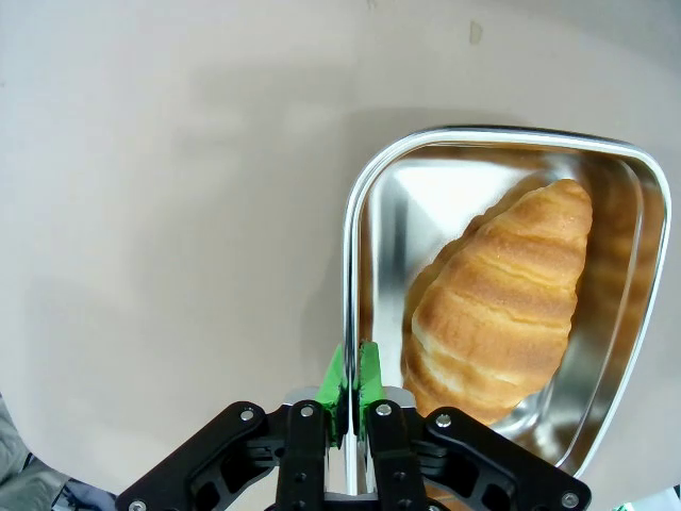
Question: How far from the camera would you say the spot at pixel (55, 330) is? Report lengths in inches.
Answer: 8.9 in

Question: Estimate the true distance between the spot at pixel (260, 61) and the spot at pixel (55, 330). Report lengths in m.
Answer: 0.232 m

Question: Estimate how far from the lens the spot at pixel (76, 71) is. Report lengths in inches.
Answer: 6.6 in

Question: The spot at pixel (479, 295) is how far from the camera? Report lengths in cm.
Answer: 16.1 cm

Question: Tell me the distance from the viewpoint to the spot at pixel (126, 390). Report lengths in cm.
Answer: 24.0 cm

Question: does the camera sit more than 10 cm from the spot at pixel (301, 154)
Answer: yes

